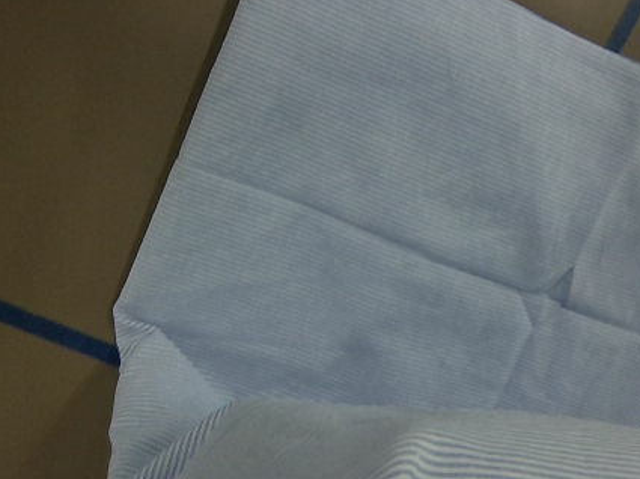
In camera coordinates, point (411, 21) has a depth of 13.6 inches.
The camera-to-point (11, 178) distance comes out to 12.9 inches.
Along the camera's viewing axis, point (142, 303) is 13.7 inches out.
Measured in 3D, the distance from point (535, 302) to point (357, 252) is 4.0 inches.
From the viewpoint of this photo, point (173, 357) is 13.6 inches away.
